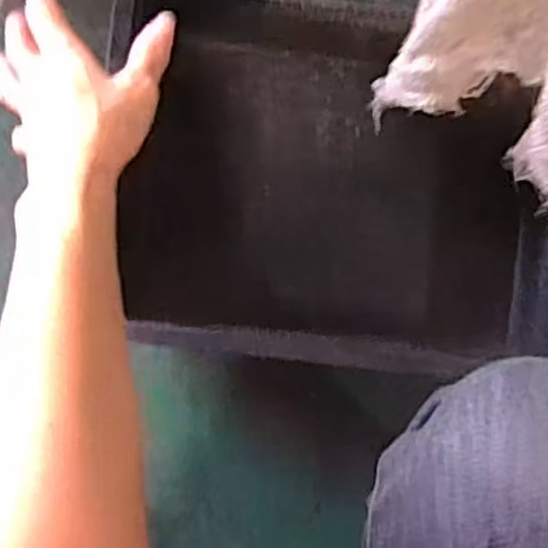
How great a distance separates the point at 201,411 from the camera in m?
0.623

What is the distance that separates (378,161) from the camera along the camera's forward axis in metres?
0.618

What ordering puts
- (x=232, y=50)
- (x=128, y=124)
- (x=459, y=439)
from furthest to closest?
(x=232, y=50), (x=128, y=124), (x=459, y=439)

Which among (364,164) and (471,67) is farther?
(364,164)

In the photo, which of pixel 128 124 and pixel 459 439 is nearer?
pixel 459 439

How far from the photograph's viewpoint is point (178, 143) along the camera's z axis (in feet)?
1.969

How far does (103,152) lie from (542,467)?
0.756 feet

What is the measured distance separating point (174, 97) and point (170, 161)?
0.050m

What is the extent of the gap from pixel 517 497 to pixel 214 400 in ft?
1.260

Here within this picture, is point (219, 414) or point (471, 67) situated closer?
point (471, 67)

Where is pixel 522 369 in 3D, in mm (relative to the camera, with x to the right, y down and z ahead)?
(101, 39, 309)

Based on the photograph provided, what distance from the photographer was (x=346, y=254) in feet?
2.063

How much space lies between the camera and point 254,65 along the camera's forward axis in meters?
0.602

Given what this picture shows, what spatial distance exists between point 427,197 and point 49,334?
38.8cm

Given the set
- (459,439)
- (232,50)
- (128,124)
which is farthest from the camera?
(232,50)

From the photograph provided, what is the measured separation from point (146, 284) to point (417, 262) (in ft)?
0.722

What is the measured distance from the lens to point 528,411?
0.922 ft

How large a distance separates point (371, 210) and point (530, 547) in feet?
1.279

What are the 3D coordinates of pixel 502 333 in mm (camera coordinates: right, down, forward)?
(185, 48, 617)

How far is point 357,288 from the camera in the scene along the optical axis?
630 millimetres

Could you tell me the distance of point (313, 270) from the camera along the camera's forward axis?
2.063 ft

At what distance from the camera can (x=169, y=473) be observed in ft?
2.014

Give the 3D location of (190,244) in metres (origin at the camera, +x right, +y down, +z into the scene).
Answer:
(-0.067, -0.024, 0.610)
